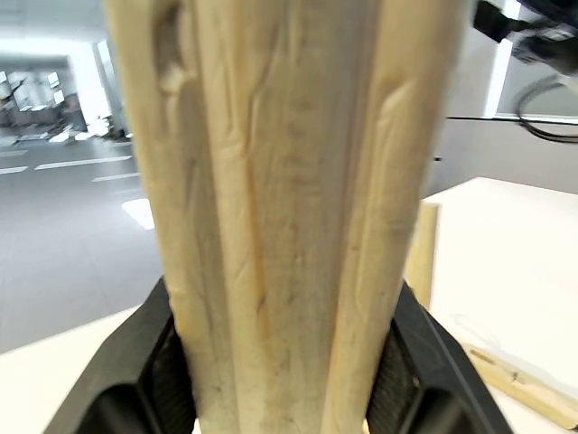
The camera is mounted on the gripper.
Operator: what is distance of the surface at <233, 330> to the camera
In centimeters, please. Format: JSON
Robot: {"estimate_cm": 6.0}
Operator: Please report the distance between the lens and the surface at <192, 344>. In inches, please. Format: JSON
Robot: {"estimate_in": 2.4}
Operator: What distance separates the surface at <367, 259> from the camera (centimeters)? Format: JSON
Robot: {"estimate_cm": 5.4}
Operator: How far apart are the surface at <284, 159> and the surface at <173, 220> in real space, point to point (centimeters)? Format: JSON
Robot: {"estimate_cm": 2.4}
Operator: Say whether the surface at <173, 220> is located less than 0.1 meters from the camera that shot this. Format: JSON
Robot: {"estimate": true}
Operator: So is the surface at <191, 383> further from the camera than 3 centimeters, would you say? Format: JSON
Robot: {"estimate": true}
